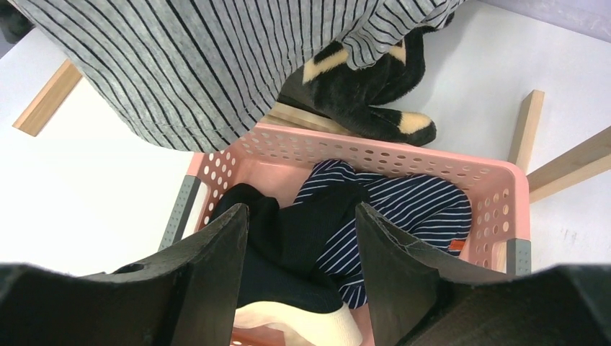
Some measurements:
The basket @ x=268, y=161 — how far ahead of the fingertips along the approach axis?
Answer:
Roughly 0.165 m ahead of the tips.
